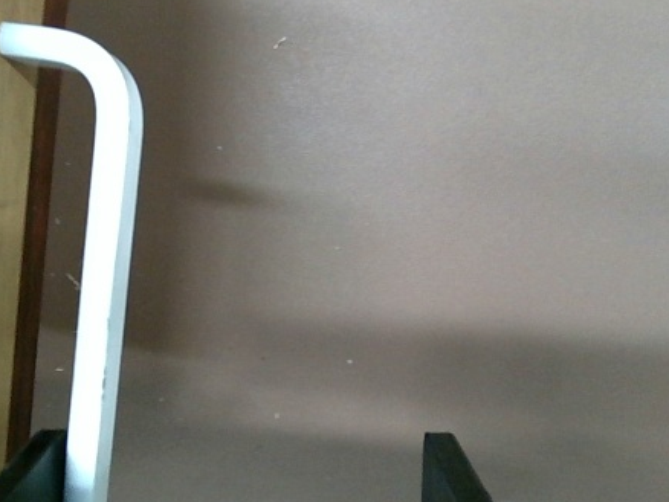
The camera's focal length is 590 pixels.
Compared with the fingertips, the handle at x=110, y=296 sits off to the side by 2.9 cm to the left.
